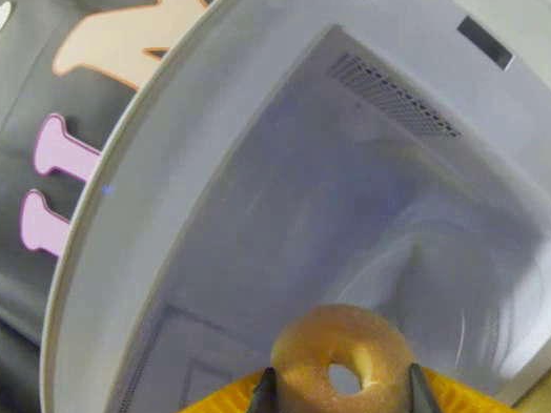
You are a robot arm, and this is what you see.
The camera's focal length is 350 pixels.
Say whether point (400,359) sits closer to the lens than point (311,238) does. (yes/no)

yes

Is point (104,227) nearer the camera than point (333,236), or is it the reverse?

point (104,227)

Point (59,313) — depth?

approximately 9.8 cm

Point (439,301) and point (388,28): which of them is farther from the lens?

point (439,301)

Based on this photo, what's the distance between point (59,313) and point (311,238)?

approximately 25.2 cm

